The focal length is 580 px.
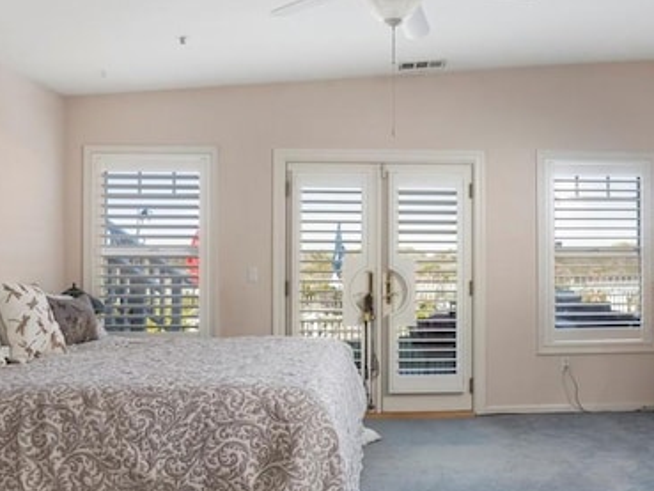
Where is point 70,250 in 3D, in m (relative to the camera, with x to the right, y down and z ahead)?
(-1.91, 0.04, 4.75)

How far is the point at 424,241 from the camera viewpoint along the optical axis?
176 inches

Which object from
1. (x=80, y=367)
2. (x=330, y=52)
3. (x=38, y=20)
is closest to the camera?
(x=80, y=367)

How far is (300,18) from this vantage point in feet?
11.3

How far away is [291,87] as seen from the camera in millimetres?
4630

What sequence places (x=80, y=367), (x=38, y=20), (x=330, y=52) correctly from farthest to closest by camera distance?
(x=330, y=52)
(x=38, y=20)
(x=80, y=367)

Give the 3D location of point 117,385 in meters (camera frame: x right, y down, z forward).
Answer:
(-0.77, 0.53, 2.34)

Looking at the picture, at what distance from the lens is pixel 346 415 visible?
8.56ft

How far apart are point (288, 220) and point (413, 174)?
103cm

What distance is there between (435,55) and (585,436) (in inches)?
113

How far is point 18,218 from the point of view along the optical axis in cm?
420

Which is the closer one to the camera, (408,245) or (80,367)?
(80,367)

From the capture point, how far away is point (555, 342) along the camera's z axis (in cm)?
439

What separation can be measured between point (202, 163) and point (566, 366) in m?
3.24

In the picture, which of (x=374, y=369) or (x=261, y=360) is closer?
(x=261, y=360)

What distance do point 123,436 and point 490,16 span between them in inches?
116

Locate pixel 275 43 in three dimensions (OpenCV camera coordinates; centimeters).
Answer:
(-31, -129, 381)

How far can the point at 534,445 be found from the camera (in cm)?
362

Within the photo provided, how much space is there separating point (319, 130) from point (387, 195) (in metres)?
0.73

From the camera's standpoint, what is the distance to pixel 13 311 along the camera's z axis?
3188 mm

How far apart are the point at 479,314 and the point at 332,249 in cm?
125

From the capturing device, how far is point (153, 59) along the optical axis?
4039 millimetres

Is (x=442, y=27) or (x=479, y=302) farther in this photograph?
(x=479, y=302)
